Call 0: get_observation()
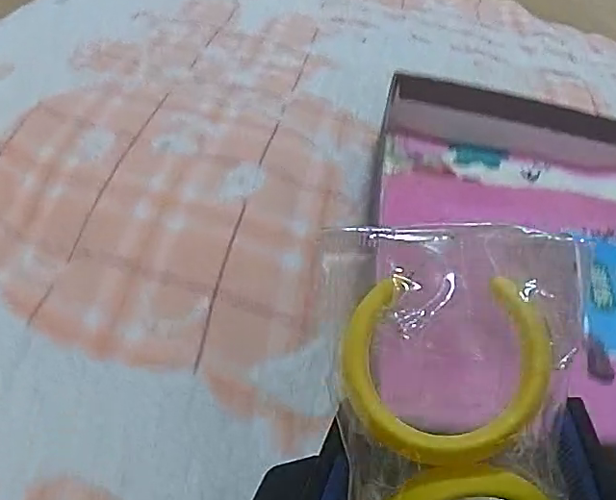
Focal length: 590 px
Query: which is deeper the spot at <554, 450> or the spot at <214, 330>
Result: It would be the spot at <214, 330>.
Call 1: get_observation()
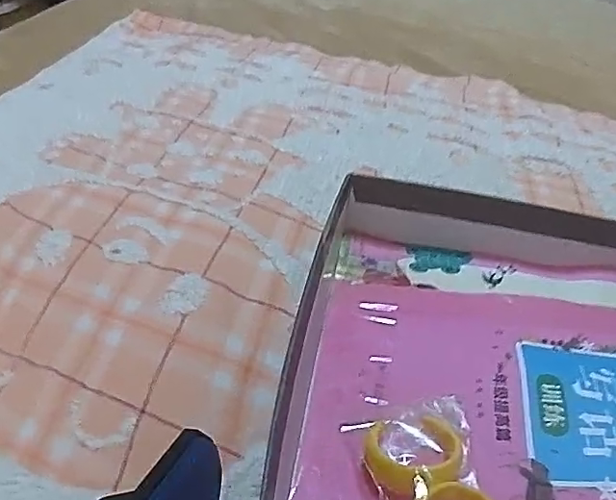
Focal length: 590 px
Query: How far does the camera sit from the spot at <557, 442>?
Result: It's about 22.5 cm away.
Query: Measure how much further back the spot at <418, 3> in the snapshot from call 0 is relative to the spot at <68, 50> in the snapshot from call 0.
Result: 15.1 cm farther.
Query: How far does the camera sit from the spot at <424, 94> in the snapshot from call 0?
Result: I'd say 33.0 cm.
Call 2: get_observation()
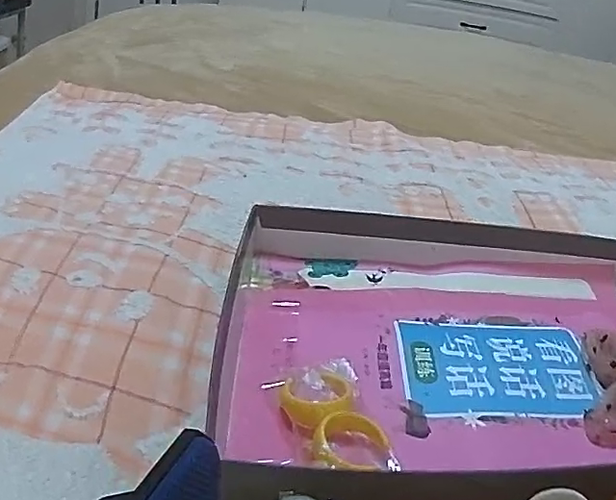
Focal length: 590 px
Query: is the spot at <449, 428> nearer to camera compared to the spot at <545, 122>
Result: Yes.
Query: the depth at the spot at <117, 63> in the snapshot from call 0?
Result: 37.7 cm, roughly.
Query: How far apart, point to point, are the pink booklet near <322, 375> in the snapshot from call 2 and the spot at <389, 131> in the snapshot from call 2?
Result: Roughly 42.9 cm.
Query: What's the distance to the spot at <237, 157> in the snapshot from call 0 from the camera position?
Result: Estimated at 30.6 cm.
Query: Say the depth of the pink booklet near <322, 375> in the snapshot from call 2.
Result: I'd estimate 30.9 cm.
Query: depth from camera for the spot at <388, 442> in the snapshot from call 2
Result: About 27.5 cm from the camera.
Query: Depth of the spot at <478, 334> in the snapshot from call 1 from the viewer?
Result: The spot at <478, 334> in the snapshot from call 1 sits about 27.9 cm away.
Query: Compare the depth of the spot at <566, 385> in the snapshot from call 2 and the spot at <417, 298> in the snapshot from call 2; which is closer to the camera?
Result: Going with the spot at <566, 385> in the snapshot from call 2.
